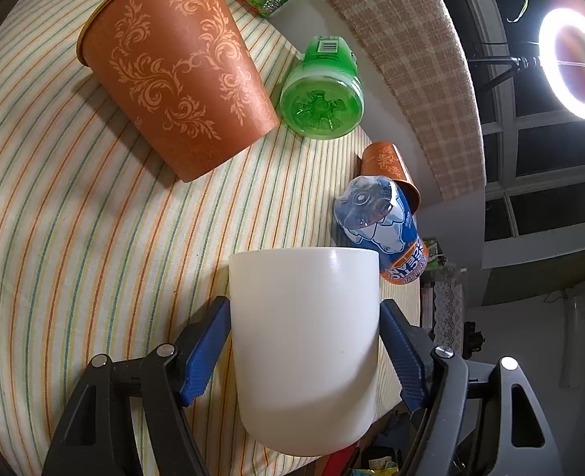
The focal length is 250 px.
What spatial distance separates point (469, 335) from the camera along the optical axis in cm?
104.9

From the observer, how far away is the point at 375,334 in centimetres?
9.7

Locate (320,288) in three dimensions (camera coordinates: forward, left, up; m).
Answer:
(0.085, -0.010, -0.018)

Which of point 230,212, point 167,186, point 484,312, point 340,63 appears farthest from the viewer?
point 484,312

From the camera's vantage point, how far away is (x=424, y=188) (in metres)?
0.52

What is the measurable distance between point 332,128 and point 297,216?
77 millimetres

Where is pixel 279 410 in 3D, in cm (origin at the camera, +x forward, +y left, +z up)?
(8.0, 0.6, -6.8)

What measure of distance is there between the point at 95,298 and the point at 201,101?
0.280 ft

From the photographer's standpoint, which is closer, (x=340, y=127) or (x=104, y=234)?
(x=104, y=234)

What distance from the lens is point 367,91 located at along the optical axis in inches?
12.25

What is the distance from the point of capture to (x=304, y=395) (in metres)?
0.08

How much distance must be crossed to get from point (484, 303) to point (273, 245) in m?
2.38

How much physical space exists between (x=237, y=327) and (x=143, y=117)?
0.09 metres

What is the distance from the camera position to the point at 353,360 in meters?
0.09

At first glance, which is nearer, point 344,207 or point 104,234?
point 104,234

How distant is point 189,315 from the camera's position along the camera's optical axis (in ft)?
0.35

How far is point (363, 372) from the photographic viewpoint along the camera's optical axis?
0.287 ft
